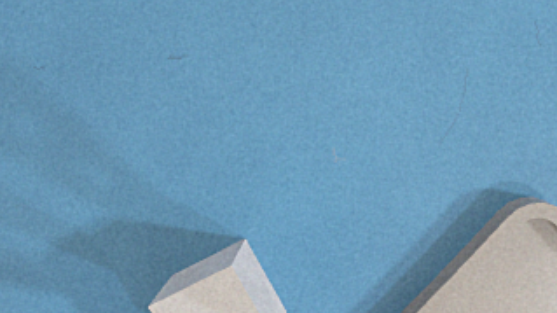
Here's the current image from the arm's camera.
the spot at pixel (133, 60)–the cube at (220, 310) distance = 8.7 centimetres.
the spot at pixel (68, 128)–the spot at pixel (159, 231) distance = 4.9 centimetres.
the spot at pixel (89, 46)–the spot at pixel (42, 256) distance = 7.8 centimetres.
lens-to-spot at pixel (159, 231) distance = 18.6 centimetres.
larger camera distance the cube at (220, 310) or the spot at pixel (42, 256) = The spot at pixel (42, 256).
